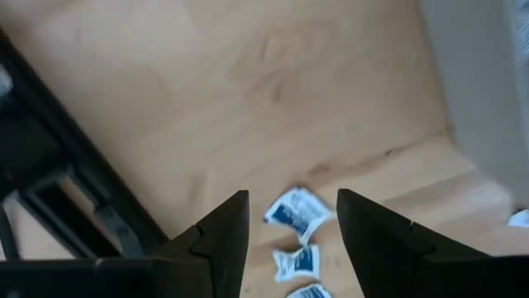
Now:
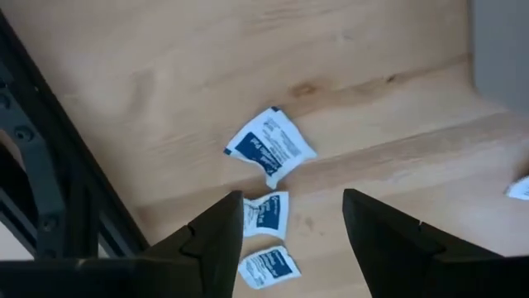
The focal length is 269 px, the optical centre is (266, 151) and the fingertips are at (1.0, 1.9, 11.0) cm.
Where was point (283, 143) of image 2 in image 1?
[308, 209]
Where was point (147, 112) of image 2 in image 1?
[201, 200]
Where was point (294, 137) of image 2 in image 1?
[316, 204]
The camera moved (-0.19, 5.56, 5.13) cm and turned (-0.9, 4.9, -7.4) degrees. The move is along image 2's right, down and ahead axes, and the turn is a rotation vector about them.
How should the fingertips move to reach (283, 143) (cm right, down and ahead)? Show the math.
Same point in image 1: (308, 209)
Lens distortion: small
Without the rotation = (308, 209) rotated by (0.9, -4.9, 7.4) degrees = (277, 208)
Shift in y = 208 - 143 = 65 px
Pixels from centre = 208 - 151 = 57 px
Depth = (focal length * move down - pixels from centre * move ahead) / shift = (269 * 5.56 - 57 * 5.13) / 65 = (1495.64 - 292.41) / 65 = 1203.23 / 65 = 18.5 cm
Right of the camera = (x - centre x) * depth / focal length = (283 - 266) * 18.5 / 269 = 1.2 cm
Down from the camera = (y - centre y) * depth / focal length = (143 - 151) * 18.5 / 269 = -0.6 cm
From the fingertips = (right, down, depth) - fingertips = (1.2, -0.6, 18.5) - (1.0, 1.9, 11.0) = (0.2, -2.5, 7.5) cm
Would the fingertips close on that exact spot? no
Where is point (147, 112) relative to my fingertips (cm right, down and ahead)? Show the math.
Same point in image 1: (201, 200)
Lens distortion: small
Without the rotation = (201, 200) rotated by (0.9, -4.9, 7.4) degrees = (171, 186)
Shift in y = 186 - 112 = 74 px
Pixels from centre = 186 - 151 = 35 px
Depth = (focal length * move down - pixels from centre * move ahead) / shift = (269 * 5.56 - 35 * 5.13) / 74 = (1495.64 - 179.55) / 74 = 1316.09 / 74 = 17.8 cm
Right of the camera = (x - centre x) * depth / focal length = (147 - 266) * 17.8 / 269 = -7.9 cm
Down from the camera = (y - centre y) * depth / focal length = (112 - 151) * 17.8 / 269 = -2.6 cm
From the fingertips = (right, down, depth) - fingertips = (-7.9, -2.6, 17.8) - (1.0, 1.9, 11.0) = (-8.9, -4.5, 6.8) cm
Would the fingertips close on that exact spot? no
